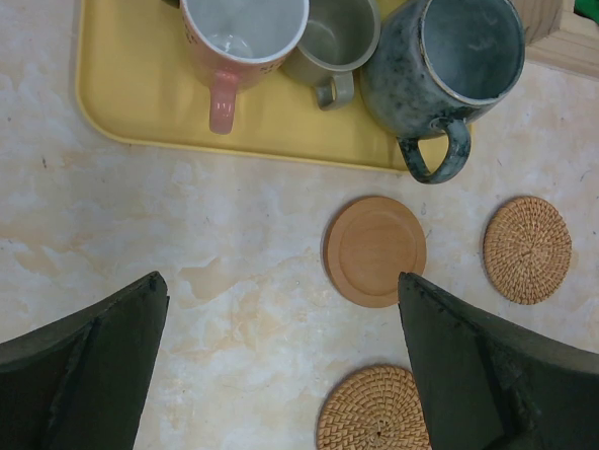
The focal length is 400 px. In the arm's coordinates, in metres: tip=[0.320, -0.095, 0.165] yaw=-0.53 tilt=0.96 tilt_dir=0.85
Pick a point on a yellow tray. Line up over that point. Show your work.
Yellow tray: pixel (141, 95)
Going straight down, the gripper lands at: (234, 270)
Offset right in the picture ≈ -0.068 m
Offset up in the picture ≈ 0.122 m
Picture right, in the arm's axes = (cos(yaw), sin(yaw)) = (cos(-0.53), sin(-0.53)) = (0.863, -0.506)
Picture up, in the arm's axes = (-sin(yaw), cos(yaw)) = (0.506, 0.863)
Move = offset right · picture right + offset up · picture up = -0.068 · (0.863, -0.506) + 0.122 · (0.506, 0.863) = (0.003, 0.140) m
New position = tip + move = (0.320, -0.095) + (0.003, 0.140) = (0.323, 0.045) m
Distance to move = √(0.003² + 0.140²) = 0.140 m
Lined up before moving (within 0.02 m)? 0.140 ≥ 0.02, so no
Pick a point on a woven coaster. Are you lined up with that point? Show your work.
Woven coaster: pixel (528, 242)
Going straight down, the gripper lands at: (234, 270)
Offset right in the picture ≈ 0.269 m
Offset up in the picture ≈ 0.022 m
Picture right, in the arm's axes = (cos(yaw), sin(yaw)) = (cos(-0.53), sin(-0.53)) = (0.863, -0.506)
Picture up, in the arm's axes = (-sin(yaw), cos(yaw)) = (0.506, 0.863)
Move = offset right · picture right + offset up · picture up = 0.269 · (0.863, -0.506) + 0.022 · (0.506, 0.863) = (0.243, -0.117) m
New position = tip + move = (0.320, -0.095) + (0.243, -0.117) = (0.563, -0.212) m
Distance to move = √(0.243² + (-0.117)²) = 0.270 m
Lined up (within 0.02 m)? 0.270 ≥ 0.02, so no
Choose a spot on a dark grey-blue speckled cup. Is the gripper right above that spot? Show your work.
Dark grey-blue speckled cup: pixel (447, 60)
Going straight down, the gripper lands at: (234, 270)
Offset right in the picture ≈ 0.151 m
Offset up in the picture ≈ 0.154 m
Picture right, in the arm's axes = (cos(yaw), sin(yaw)) = (cos(-0.53), sin(-0.53)) = (0.863, -0.506)
Picture up, in the arm's axes = (-sin(yaw), cos(yaw)) = (0.506, 0.863)
Move = offset right · picture right + offset up · picture up = 0.151 · (0.863, -0.506) + 0.154 · (0.506, 0.863) = (0.208, 0.056) m
New position = tip + move = (0.320, -0.095) + (0.208, 0.056) = (0.528, -0.039) m
Distance to move = √(0.208² + 0.056²) = 0.215 m
Lined up (within 0.02 m)? 0.215 ≥ 0.02, so no
